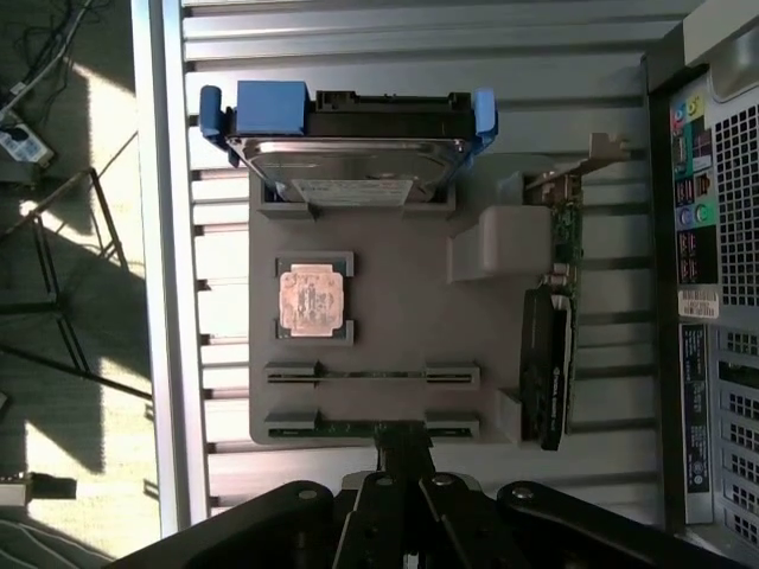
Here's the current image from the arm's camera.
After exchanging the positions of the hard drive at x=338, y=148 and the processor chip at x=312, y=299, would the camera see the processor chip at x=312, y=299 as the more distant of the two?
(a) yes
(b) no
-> b
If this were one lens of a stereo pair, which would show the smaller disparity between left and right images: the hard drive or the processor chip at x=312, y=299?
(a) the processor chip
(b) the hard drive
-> a
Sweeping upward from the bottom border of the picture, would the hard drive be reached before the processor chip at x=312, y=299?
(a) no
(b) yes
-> a
